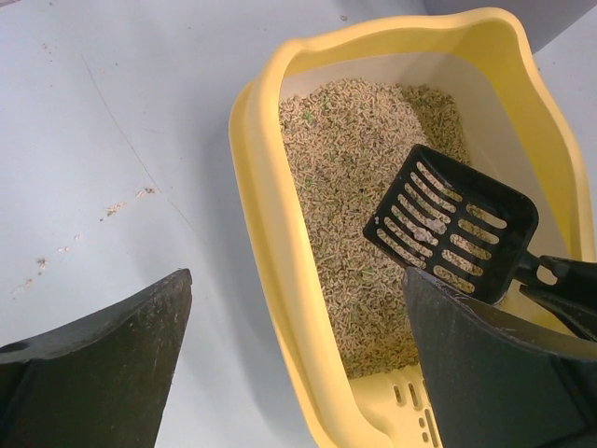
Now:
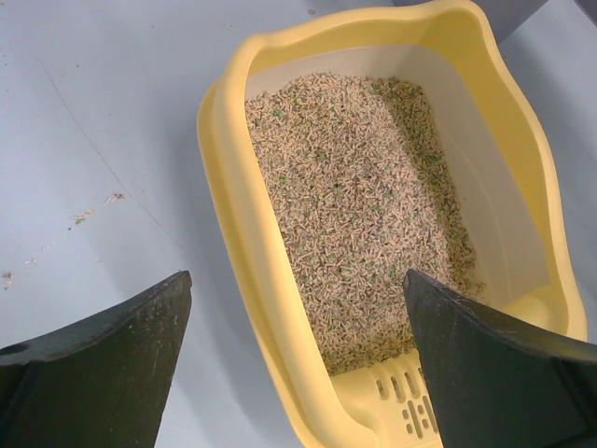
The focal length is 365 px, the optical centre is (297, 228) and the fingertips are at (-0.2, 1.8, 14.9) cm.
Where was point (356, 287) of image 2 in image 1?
[377, 292]
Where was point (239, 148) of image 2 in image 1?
[271, 151]
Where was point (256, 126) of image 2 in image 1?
[285, 128]
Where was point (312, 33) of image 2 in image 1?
[345, 39]
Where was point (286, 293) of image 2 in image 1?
[308, 293]
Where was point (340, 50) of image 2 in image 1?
[372, 57]
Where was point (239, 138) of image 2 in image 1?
[271, 141]
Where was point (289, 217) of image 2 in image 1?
[313, 220]
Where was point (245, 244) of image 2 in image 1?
[271, 242]
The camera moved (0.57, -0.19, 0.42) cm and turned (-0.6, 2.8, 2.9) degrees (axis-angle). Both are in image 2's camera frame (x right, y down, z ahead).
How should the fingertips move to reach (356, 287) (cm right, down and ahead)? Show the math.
In image 1: (377, 292)
Lens distortion: small
Corrected for the turn = (377, 292) rotated by (0.6, -2.8, -2.9) degrees = (361, 284)
Disparity in x = 361 − 356 = 5 px, too small to triangulate
Depth ≈ 35.9 cm
Right of the camera = (x − centre x) × depth ÷ focal length = (356 − 297) × 35.9 ÷ 365 = 5.8 cm
Down from the camera = (y − centre y) × depth ÷ focal length = (287 − 228) × 35.9 ÷ 365 = 5.8 cm
From the fingertips = (right, down, depth) − fingertips = (5.8, 5.8, 35.9) − (-0.2, 1.8, 14.9) = (6.0, 4.0, 21.0) cm
Would the fingertips close on that exact spot? no
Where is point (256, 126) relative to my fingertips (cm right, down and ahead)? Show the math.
In image 1: (285, 128)
Lens distortion: small
Corrected for the turn = (285, 128) rotated by (0.6, -2.8, -2.9) degrees = (262, 125)
Disparity in x = 262 − 256 = 6 px, too small to triangulate
Depth ≈ 37.2 cm
Right of the camera ≈ -4.3 cm
Down from the camera ≈ -10.5 cm
From the fingertips = (right, down, depth) − fingertips = (-4.3, -10.5, 37.2) − (-0.2, 1.8, 14.9) = (-4.1, -12.3, 22.3) cm
Would the fingertips close on that exact spot? no
